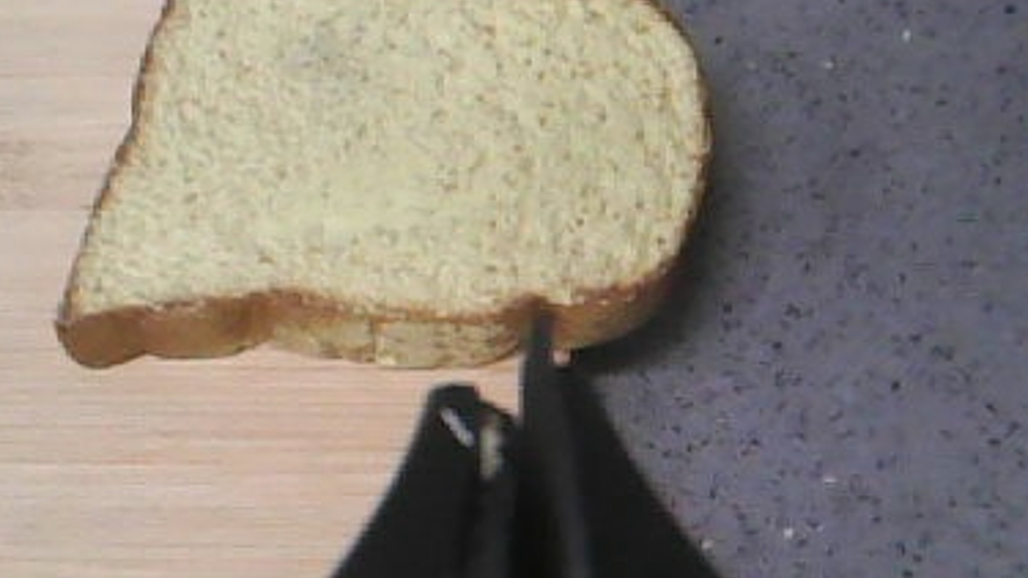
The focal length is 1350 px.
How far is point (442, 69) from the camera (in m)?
0.335
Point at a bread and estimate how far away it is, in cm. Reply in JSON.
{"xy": [376, 165], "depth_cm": 31.7}
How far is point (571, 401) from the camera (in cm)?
10.7
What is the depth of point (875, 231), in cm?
33.5
